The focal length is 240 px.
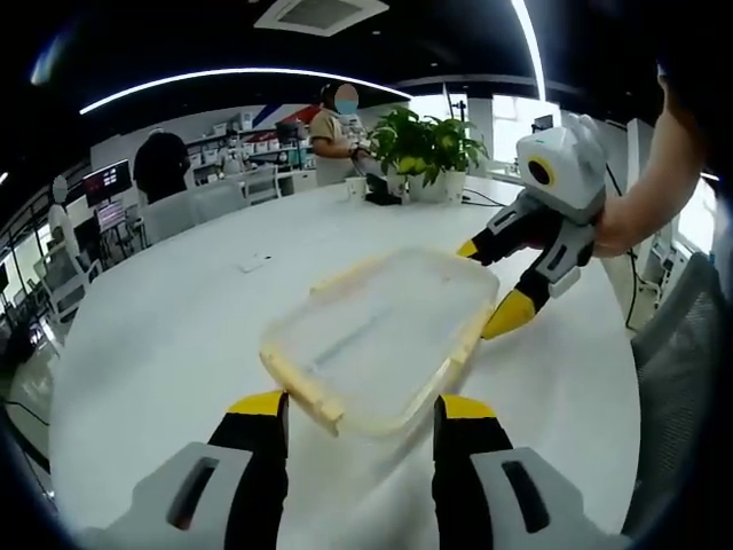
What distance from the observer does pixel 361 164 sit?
1.402 metres

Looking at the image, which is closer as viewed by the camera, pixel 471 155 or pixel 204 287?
pixel 204 287

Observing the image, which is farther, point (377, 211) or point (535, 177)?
point (377, 211)

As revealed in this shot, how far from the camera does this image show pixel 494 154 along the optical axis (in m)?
4.445

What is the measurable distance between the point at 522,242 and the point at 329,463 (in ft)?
0.826

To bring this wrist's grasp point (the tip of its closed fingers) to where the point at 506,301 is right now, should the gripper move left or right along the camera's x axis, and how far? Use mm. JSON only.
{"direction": "right", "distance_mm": 114}

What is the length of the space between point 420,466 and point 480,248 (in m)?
0.193

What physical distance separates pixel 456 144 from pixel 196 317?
2.489 ft

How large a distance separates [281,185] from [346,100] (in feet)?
6.798

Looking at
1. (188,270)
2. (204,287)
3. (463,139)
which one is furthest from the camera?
(463,139)

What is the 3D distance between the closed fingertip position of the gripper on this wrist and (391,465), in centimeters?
7.2

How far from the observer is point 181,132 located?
333.4cm

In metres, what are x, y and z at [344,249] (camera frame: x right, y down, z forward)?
(-0.032, -0.062, 0.426)

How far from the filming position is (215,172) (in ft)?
13.727

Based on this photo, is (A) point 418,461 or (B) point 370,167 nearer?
(A) point 418,461

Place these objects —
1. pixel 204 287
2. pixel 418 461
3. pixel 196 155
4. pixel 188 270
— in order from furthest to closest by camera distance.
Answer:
pixel 196 155, pixel 188 270, pixel 204 287, pixel 418 461

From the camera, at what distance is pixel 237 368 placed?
201mm

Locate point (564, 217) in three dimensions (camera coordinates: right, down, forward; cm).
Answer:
(17.5, -5.8, 14.9)

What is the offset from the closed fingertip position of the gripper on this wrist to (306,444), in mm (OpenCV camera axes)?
(-37, 62, 16)

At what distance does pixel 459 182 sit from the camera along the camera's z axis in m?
0.671

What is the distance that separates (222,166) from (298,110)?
2.576 m

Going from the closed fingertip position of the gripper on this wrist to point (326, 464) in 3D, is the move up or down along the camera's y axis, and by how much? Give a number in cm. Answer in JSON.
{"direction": "down", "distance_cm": 6.9}

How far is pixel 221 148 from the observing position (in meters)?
4.129

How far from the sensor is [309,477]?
118mm

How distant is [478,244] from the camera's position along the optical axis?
0.702 ft

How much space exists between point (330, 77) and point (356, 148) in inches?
162.11

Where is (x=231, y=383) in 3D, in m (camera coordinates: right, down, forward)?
(-0.119, 0.091, 0.186)
